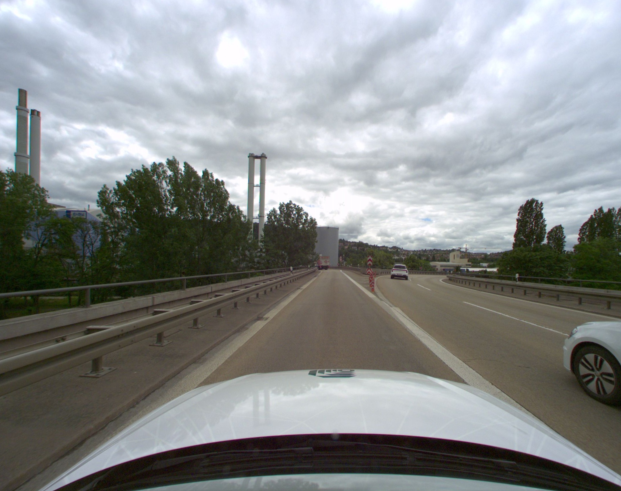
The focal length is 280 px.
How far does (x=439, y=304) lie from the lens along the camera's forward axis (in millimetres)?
10361

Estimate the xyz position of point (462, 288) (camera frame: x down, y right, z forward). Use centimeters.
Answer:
(330, 1195, 2110)

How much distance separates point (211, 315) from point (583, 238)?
280 feet

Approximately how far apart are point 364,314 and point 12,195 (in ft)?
191

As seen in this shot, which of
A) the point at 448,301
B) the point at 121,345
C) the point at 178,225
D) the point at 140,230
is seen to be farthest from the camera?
the point at 140,230

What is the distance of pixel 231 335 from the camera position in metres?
5.97

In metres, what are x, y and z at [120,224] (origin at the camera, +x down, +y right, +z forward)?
(-3.17, -29.49, 46.40)

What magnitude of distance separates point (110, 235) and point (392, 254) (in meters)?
53.2

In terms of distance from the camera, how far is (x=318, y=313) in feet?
27.9

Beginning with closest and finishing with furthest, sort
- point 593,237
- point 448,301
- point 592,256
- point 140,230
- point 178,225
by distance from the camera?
1. point 448,301
2. point 178,225
3. point 140,230
4. point 592,256
5. point 593,237

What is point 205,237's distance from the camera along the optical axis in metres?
50.2

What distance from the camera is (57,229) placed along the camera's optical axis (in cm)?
4448

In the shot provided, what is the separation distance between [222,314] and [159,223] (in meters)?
49.8

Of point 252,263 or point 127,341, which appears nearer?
point 127,341

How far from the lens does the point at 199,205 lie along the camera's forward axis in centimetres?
4580

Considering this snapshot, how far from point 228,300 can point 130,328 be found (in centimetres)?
361

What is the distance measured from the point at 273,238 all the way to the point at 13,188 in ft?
140

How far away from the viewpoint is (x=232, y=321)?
710cm

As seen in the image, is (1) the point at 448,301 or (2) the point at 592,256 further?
(2) the point at 592,256

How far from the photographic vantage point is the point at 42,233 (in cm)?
4817

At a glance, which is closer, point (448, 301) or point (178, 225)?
point (448, 301)

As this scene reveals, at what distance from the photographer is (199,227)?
52.3 m

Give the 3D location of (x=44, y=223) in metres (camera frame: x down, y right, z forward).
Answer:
(-3.08, -39.37, 44.82)
